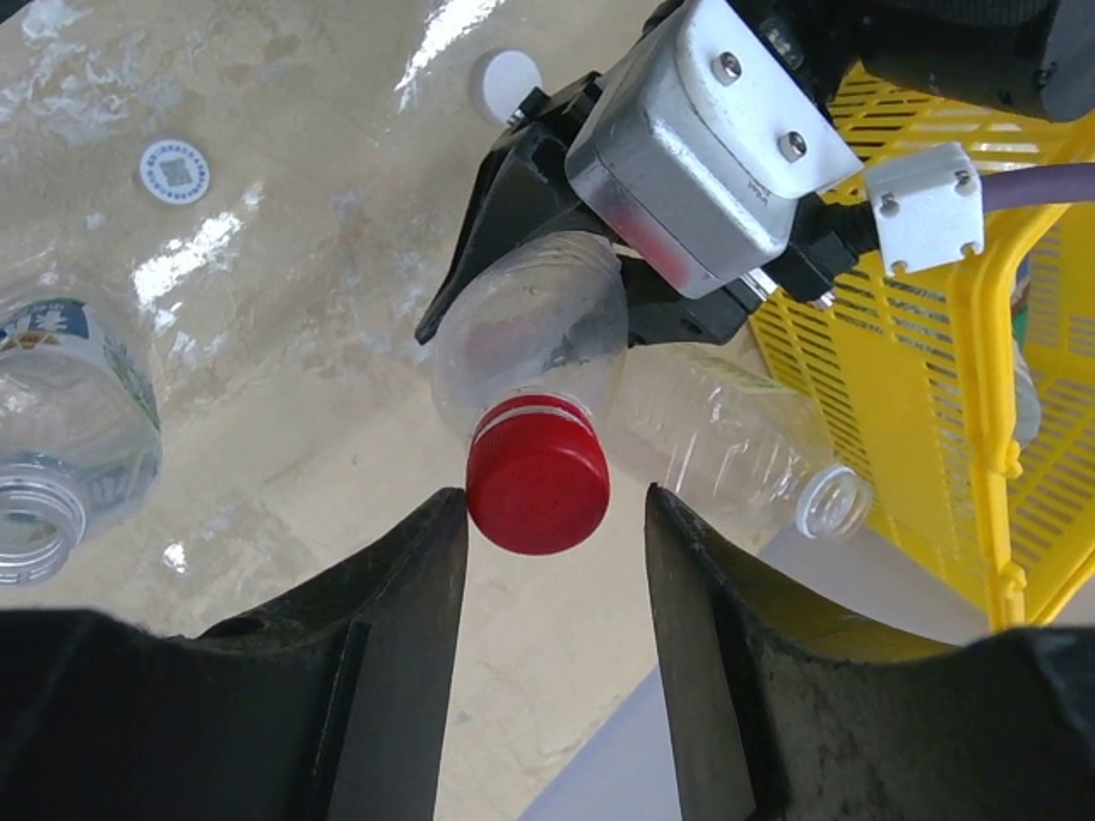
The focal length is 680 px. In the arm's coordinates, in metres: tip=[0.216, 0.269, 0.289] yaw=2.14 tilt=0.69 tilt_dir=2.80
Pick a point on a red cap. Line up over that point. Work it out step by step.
Red cap: at (538, 469)
Where the gripper would land: (554, 501)
Error right in the picture ≈ -0.005 m
Error up in the picture ≈ 0.012 m
Picture right, in the arm's axes = (cos(yaw), sin(yaw)) = (cos(2.14), sin(2.14)) = (-0.539, 0.842)
Picture up, in the arm's axes = (-sin(yaw), cos(yaw)) = (-0.842, -0.539)
Move = error right * picture right + error up * picture up = -0.005 * (-0.539, 0.842) + 0.012 * (-0.842, -0.539) = (-0.007, -0.011) m
New position = tip + move = (0.216, 0.269) + (-0.007, -0.011) = (0.209, 0.258) m
Length of the move = sqrt((-0.007)^2 + (-0.011)^2) = 0.013 m
Lined up before the move (within 0.02 m)? 0.013 < 0.02, so yes
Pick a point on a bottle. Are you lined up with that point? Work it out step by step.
Bottle: at (81, 452)
Where the gripper would land: (554, 501)
Error right in the picture ≈ -0.094 m
Error up in the picture ≈ -0.018 m (measured parallel to the ground, though from here the point appears above the landing spot)
Picture right, in the arm's axes = (cos(yaw), sin(yaw)) = (cos(2.14), sin(2.14)) = (-0.539, 0.842)
Picture up, in the arm's axes = (-sin(yaw), cos(yaw)) = (-0.842, -0.539)
Move = error right * picture right + error up * picture up = -0.094 * (-0.539, 0.842) + (-0.018) * (-0.842, -0.539) = (0.066, -0.069) m
New position = tip + move = (0.216, 0.269) + (0.066, -0.069) = (0.282, 0.200) m
Length of the move = sqrt(0.066^2 + (-0.069)^2) = 0.095 m
Lined up (within 0.02 m)? 0.095 >= 0.02, so no
